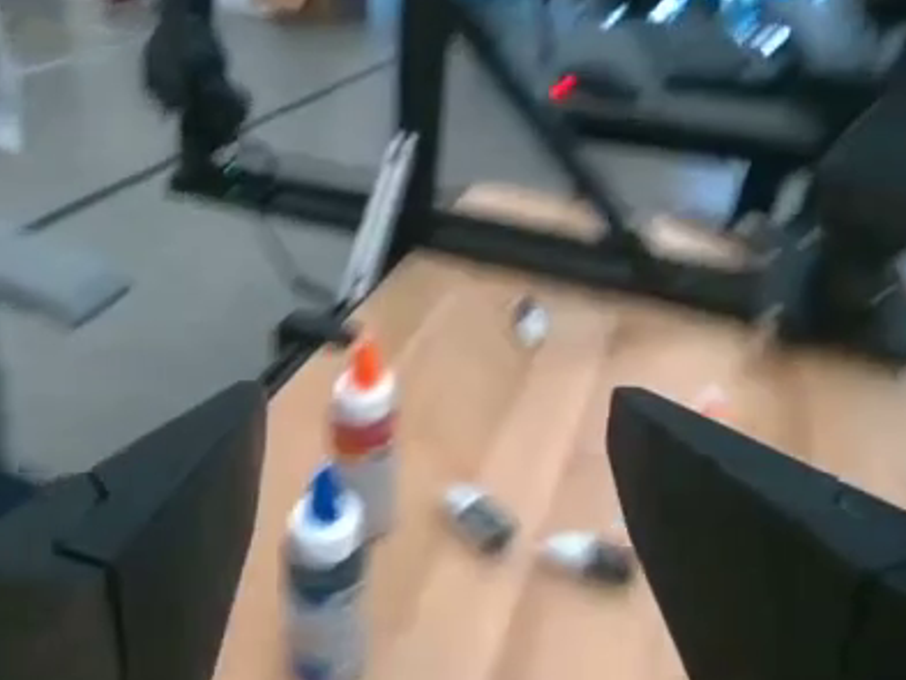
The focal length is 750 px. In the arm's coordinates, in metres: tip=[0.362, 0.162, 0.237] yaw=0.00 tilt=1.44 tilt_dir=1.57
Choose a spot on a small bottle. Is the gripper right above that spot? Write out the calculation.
Small bottle: at (323, 547)
Going straight down, the gripper lands: below the picture
Offset right in the picture ≈ -0.028 m
Offset up in the picture ≈ 0.120 m
Picture right, in the arm's axes = (cos(yaw), sin(yaw)) = (cos(0.00), sin(0.00)) = (1.000, 0.000)
Picture up, in the arm's axes = (-sin(yaw), cos(yaw)) = (0.000, 1.000)
Move = offset right × picture right + offset up × picture up = -0.028 × (1.000, 0.000) + 0.120 × (0.000, 1.000) = (-0.028, 0.120) m
Goal = tip + move = (0.362, 0.162) + (-0.028, 0.120) = (0.334, 0.282) m
Distance to move = √((-0.028)² + 0.120²) = 0.123 m
Lined up (within 0.02 m)? 0.123 ≥ 0.02, so no
